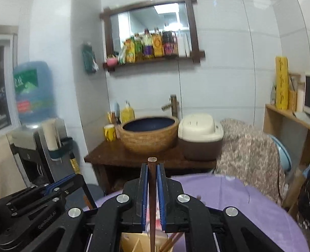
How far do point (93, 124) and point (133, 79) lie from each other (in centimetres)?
45.9

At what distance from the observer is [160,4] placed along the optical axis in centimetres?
91.0

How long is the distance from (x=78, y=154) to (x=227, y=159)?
94.1cm

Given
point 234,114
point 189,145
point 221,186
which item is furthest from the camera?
point 234,114

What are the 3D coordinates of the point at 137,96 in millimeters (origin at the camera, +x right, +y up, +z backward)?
(-138, 232, -1197)

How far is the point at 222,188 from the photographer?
0.506 metres

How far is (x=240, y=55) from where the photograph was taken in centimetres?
93.6

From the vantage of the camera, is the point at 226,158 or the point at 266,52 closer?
the point at 226,158

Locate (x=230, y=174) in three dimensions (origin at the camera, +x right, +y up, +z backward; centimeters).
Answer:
(38.3, -24.3, -70.3)

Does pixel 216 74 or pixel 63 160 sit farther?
pixel 216 74

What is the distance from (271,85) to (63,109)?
5.034 feet

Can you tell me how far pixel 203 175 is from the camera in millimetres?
593

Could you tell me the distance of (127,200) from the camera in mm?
73

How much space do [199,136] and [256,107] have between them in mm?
705

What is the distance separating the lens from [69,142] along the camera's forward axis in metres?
0.874

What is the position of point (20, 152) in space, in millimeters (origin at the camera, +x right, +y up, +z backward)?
(-913, -175, -758)

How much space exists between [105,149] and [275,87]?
1315 millimetres

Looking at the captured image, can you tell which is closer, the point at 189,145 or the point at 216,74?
the point at 189,145

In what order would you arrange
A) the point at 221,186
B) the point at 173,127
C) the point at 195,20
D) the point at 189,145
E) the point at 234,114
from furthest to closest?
the point at 234,114, the point at 195,20, the point at 173,127, the point at 189,145, the point at 221,186

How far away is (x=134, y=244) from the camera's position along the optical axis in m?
0.256

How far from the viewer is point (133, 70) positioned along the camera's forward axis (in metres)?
1.144

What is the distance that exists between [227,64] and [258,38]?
367 millimetres

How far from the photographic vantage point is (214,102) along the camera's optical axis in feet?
3.579
